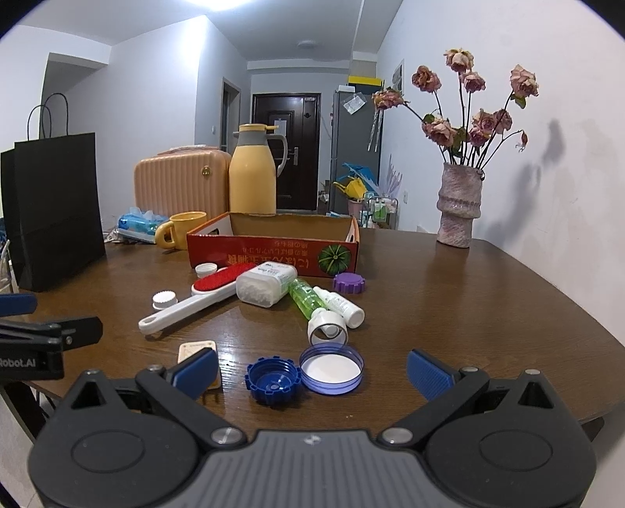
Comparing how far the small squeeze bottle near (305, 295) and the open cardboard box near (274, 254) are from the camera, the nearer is the small squeeze bottle.
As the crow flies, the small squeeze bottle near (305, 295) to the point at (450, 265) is 406 mm.
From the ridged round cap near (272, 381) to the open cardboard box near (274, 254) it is 284 mm.
